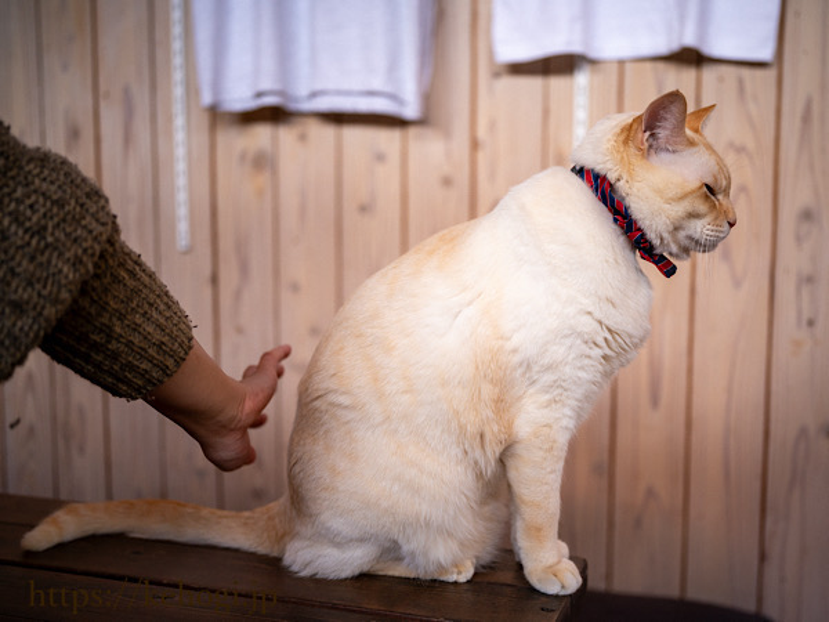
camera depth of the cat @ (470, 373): 29.4 inches
